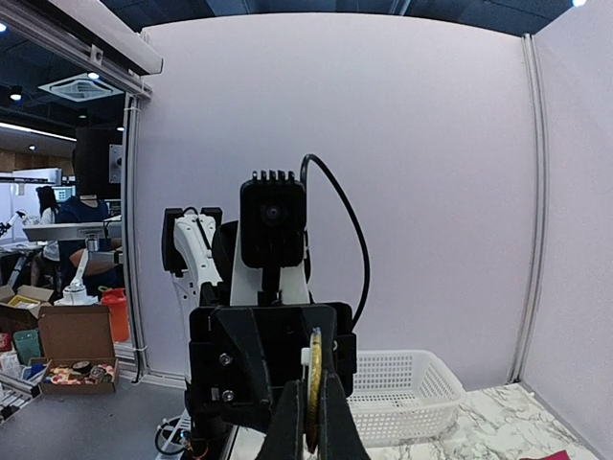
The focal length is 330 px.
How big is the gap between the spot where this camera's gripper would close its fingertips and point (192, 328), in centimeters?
10.4

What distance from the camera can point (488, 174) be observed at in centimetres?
70.8

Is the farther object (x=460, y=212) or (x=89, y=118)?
(x=89, y=118)

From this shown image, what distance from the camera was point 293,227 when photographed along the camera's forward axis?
184 millimetres

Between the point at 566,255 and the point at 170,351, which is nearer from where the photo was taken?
the point at 566,255

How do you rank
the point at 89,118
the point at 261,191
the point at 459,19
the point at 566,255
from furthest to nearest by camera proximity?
the point at 89,118
the point at 459,19
the point at 566,255
the point at 261,191

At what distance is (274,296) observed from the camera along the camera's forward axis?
0.675 ft

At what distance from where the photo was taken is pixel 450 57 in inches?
26.73

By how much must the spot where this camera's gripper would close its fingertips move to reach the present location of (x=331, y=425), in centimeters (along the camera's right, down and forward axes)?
(0.7, -0.6, -2.7)

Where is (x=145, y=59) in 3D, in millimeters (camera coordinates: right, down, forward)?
(-337, -369, 607)

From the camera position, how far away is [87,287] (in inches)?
45.55

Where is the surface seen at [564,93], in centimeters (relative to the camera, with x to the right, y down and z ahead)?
(64.4, -32.6, 57.1)

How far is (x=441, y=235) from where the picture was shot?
0.728 meters

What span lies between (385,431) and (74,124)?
5804 mm

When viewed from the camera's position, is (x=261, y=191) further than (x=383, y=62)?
No

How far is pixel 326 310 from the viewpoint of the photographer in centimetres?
18.6

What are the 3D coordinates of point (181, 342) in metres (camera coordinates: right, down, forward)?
(-0.297, 0.290, 0.768)

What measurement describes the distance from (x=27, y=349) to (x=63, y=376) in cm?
178.4

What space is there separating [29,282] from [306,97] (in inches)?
137.33

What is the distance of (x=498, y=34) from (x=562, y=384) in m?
0.898

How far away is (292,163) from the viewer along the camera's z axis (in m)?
0.722

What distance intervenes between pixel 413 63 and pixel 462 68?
131mm

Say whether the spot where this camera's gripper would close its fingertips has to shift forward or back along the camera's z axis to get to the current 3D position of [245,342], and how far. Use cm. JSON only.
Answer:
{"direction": "forward", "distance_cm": 6.2}

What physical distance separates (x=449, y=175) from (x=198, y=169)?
1.915ft

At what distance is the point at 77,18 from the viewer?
1.224ft

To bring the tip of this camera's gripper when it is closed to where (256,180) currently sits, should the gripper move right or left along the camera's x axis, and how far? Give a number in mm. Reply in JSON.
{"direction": "left", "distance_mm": 24}

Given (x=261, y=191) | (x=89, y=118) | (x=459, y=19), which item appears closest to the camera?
(x=261, y=191)
